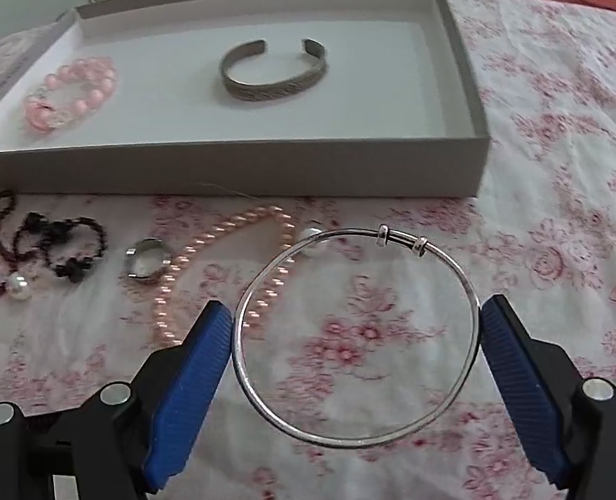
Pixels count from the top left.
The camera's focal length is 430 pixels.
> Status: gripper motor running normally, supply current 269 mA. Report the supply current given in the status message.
The supply current is 269 mA.
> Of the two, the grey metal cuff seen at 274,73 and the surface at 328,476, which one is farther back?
Measured from the camera, the farther of the grey metal cuff seen at 274,73 and the surface at 328,476 is the grey metal cuff seen at 274,73.
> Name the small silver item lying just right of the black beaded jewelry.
A ring
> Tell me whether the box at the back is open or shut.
The box is open.
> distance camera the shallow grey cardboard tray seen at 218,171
The z-distance from the camera to the shallow grey cardboard tray seen at 218,171 is 18.1 centimeters.
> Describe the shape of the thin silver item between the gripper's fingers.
A round hoop
